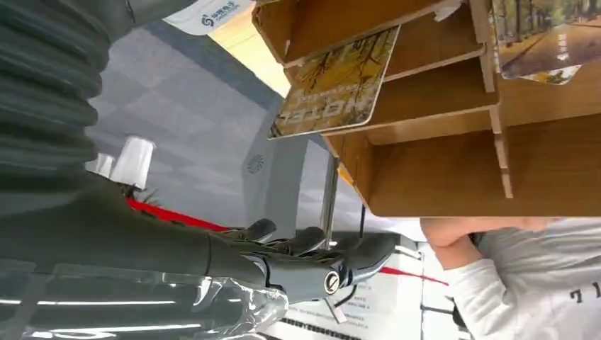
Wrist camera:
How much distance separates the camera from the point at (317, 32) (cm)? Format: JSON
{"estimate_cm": 17.2}
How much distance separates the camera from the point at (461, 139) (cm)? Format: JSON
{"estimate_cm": 22.5}
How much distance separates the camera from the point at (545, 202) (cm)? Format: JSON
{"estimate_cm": 18.3}
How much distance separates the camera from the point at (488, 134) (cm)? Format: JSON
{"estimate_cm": 21.5}
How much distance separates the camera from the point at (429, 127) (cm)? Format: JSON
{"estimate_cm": 23.0}
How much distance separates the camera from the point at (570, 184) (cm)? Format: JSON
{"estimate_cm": 18.0}
